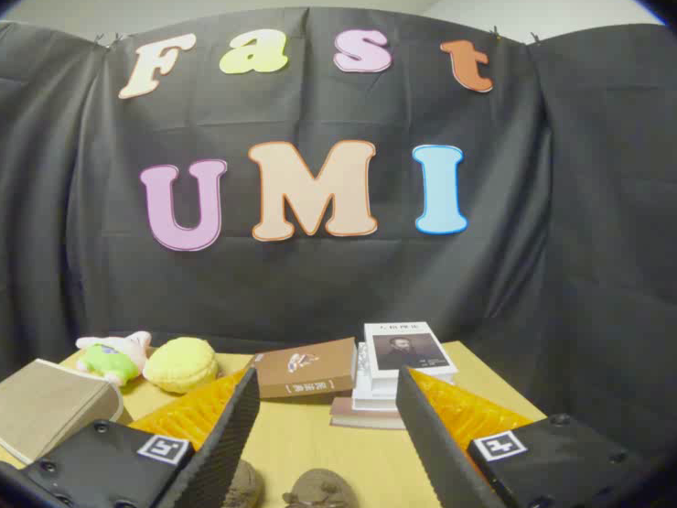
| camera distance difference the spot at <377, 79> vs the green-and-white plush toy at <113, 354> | 27.2 cm. |
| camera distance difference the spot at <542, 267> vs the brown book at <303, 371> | 30.6 cm. |
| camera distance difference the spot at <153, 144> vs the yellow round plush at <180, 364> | 25.8 cm. |
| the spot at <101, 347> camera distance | 50.1 cm. |
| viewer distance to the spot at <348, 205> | 84.0 cm. |
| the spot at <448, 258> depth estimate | 87.0 cm. |
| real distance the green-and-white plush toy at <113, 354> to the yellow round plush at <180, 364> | 18.1 cm. |
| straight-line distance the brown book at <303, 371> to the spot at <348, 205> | 52.0 cm. |
